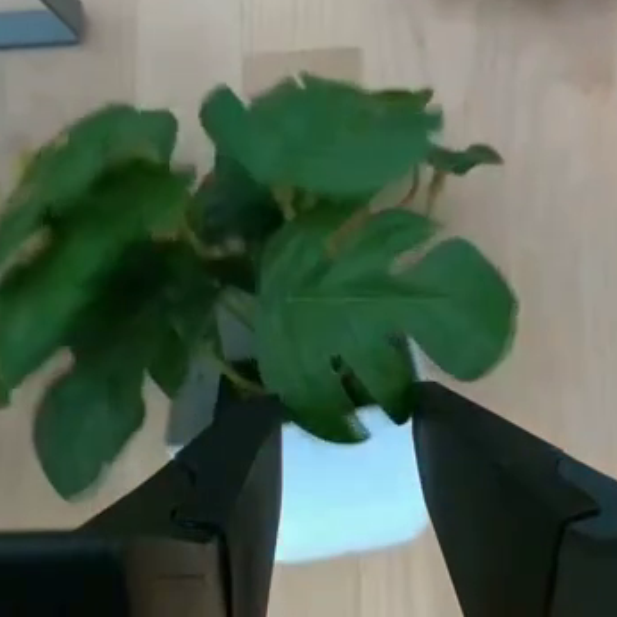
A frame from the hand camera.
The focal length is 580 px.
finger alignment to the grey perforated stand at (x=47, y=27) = Left 117 millimetres and up 83 millimetres.
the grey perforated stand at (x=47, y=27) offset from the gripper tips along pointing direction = 181 millimetres.
